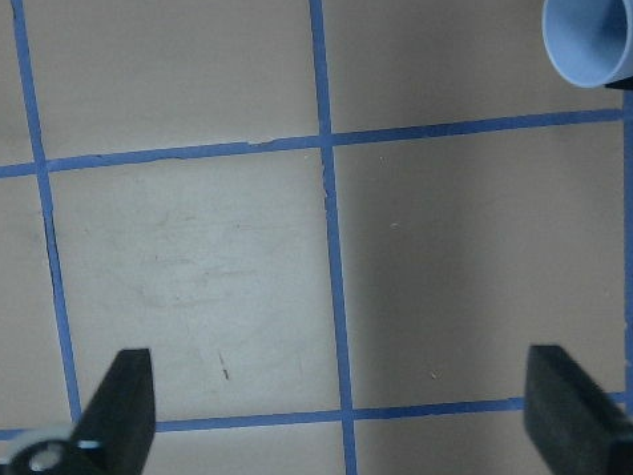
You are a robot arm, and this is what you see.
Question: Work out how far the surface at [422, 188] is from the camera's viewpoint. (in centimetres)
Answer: approx. 50.3 centimetres

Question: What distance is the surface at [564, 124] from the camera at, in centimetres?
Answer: approx. 49.1 centimetres

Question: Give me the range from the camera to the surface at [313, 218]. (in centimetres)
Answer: approx. 50.9 centimetres

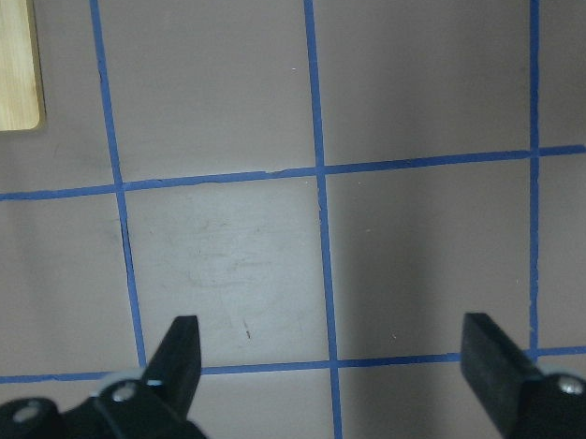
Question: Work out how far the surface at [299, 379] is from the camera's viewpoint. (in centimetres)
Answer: approx. 54.0 centimetres

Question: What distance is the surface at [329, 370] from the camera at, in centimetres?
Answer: approx. 53.5 centimetres

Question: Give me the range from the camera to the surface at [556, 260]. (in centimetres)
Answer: approx. 49.7 centimetres

